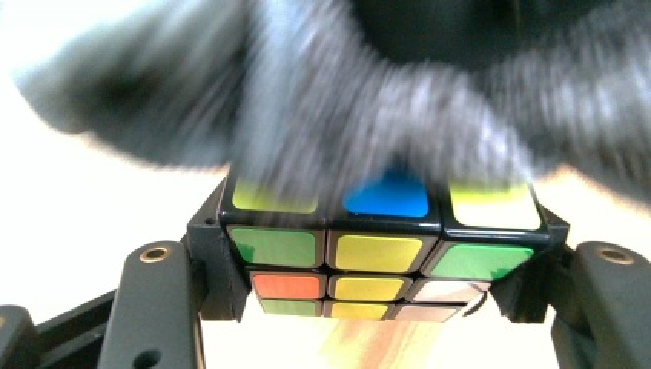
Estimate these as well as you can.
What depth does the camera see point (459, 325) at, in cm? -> 13.9 cm.
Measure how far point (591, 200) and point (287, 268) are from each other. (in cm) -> 17.3 cm or so.
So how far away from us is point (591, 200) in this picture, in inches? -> 6.7 in or so.
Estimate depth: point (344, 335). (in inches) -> Approximately 5.5 in.
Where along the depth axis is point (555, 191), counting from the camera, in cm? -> About 17.6 cm from the camera.
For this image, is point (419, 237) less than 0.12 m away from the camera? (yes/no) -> Yes
